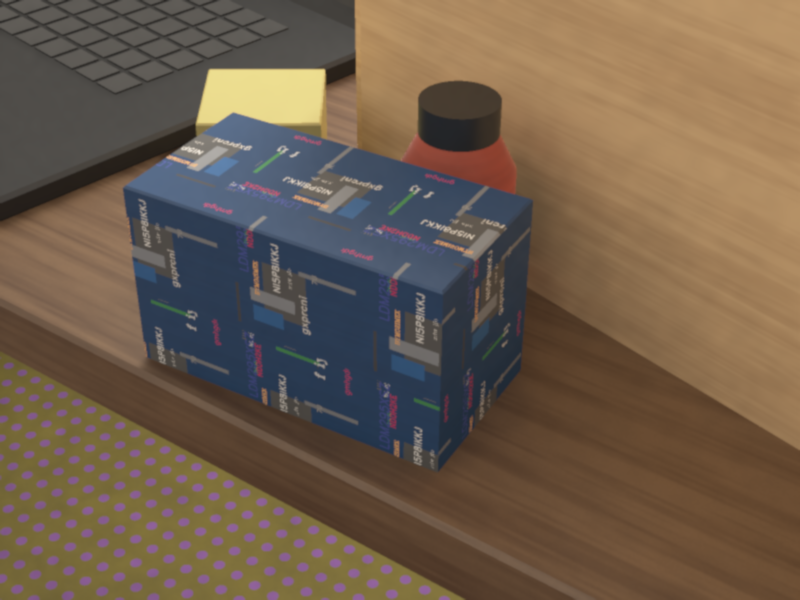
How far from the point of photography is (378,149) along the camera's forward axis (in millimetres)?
577

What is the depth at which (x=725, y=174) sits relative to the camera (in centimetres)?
43.4

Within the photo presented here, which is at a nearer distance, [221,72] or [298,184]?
[298,184]

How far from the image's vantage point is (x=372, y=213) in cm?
43.9

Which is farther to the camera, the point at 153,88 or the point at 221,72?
the point at 153,88

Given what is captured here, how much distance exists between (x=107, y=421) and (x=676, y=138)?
1.392m

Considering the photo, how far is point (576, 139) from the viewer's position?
481 millimetres

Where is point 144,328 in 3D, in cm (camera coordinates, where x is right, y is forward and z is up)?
(-9.4, 48.8, -1.1)

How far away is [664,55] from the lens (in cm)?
43.4

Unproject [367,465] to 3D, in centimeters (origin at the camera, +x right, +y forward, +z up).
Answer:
(-1.1, 45.0, -5.6)

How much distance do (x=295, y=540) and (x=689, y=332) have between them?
114.4 centimetres

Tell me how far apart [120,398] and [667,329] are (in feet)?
0.683

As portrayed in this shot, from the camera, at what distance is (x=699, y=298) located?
1.526 ft

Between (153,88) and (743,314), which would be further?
(153,88)

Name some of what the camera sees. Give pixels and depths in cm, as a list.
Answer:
- box [332,283]: 42.5 cm

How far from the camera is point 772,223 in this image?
0.427 meters

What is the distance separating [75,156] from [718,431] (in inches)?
12.23

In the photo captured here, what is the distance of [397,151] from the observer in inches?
22.34
